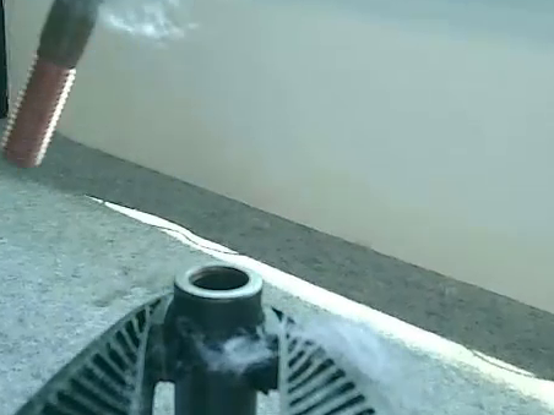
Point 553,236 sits 0.441 m from the camera.
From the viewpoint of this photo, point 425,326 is 0.414 m away.
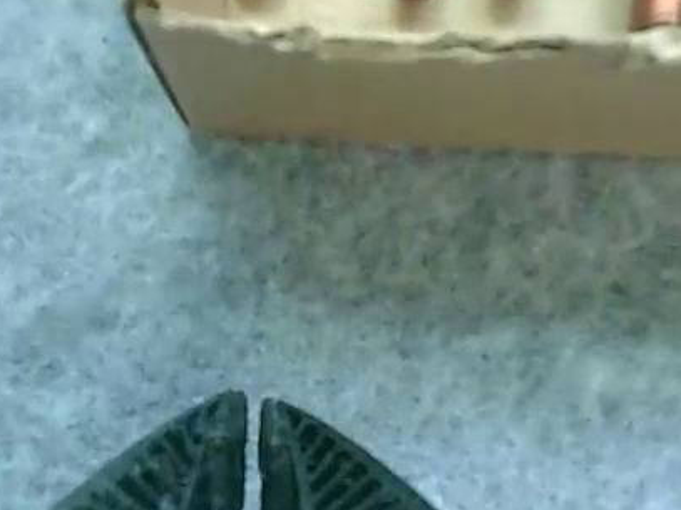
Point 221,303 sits 0.140 m from the camera.
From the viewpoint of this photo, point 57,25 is 0.148 m away.
